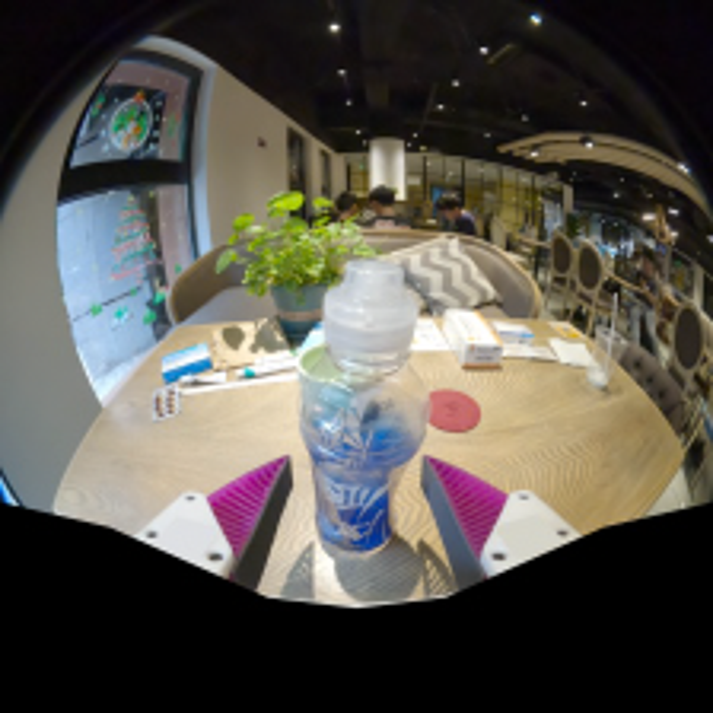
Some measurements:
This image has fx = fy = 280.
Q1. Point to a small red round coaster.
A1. [456, 412]

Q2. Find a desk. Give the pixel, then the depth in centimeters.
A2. [160, 447], 30.0 cm

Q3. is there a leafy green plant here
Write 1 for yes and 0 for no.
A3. 1

